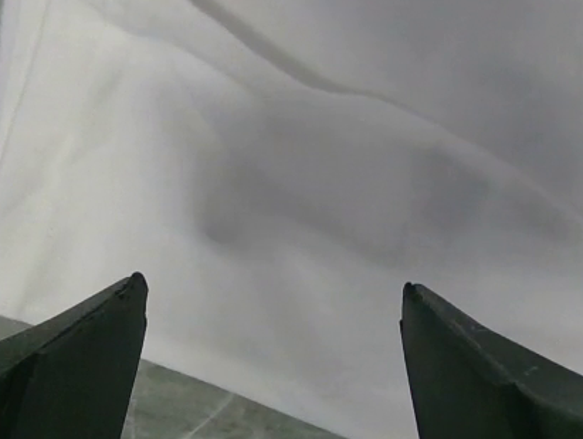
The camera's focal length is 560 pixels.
The depth of pixel (148, 19) exceeds that of pixel (492, 401) by 7.5 cm.
The depth of pixel (332, 401) exceeds that of pixel (302, 191) by 4.8 cm.
The depth of pixel (275, 283) exceeds that of pixel (166, 118) by 2.9 cm.
The distance between the lens and pixel (363, 94) is 16.3 cm.
The distance from pixel (275, 283) to pixel (492, 401) is 12.4 cm.
The real-world distance between pixel (302, 191) and pixel (166, 118) is approximately 4.8 cm.
The distance of pixel (332, 401) from pixel (148, 19) is about 16.0 cm.
